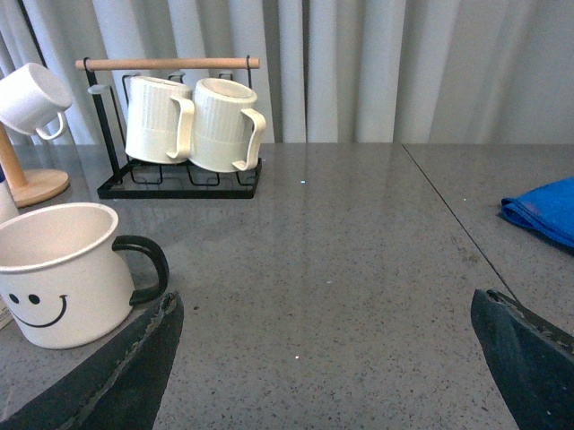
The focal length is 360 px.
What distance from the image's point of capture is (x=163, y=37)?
2.104 feet

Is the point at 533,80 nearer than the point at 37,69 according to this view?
No

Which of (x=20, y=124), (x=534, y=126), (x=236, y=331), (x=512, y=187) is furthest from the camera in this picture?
(x=534, y=126)

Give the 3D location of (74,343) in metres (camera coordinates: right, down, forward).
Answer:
(-0.163, 0.095, 0.272)

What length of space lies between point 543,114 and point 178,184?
700 millimetres

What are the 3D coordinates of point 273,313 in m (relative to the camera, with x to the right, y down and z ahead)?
(-0.012, 0.081, 0.310)

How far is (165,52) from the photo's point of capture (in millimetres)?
655

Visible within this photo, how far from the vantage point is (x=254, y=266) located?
0.367 meters

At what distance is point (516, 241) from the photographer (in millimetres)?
398

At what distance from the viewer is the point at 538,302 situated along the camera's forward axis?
0.316 metres

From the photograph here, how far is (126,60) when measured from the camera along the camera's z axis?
0.471 metres

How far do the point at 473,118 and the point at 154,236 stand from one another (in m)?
0.642

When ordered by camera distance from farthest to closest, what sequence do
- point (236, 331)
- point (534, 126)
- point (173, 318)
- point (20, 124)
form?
point (534, 126), point (20, 124), point (236, 331), point (173, 318)

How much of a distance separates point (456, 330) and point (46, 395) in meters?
0.297

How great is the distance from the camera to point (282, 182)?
1.790ft

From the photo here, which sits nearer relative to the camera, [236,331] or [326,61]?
[236,331]

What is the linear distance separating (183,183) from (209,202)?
80 mm

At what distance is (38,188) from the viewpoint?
518mm

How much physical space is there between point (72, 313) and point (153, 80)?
29.9 cm

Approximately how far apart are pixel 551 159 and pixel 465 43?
255 mm

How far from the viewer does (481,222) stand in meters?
0.434

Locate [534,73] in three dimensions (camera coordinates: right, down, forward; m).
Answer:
(0.460, -0.274, 0.660)
